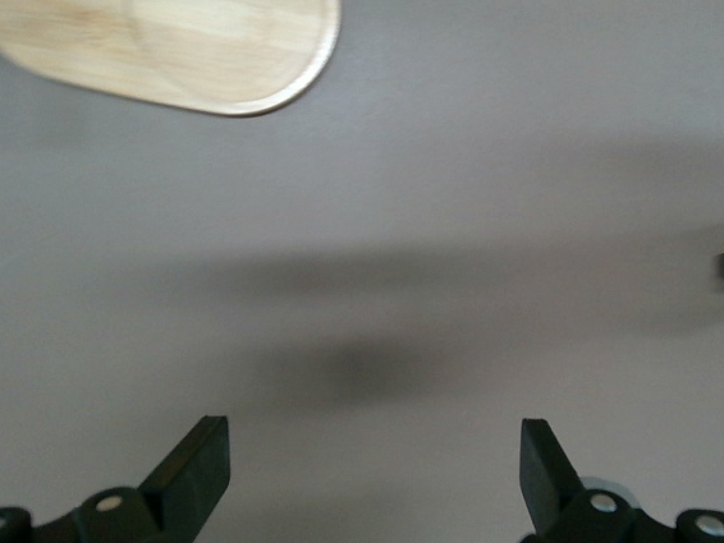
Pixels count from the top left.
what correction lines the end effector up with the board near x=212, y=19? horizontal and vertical Left: 11.1 centimetres, up: 18.7 centimetres
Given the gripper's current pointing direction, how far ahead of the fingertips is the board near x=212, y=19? 15.8 centimetres
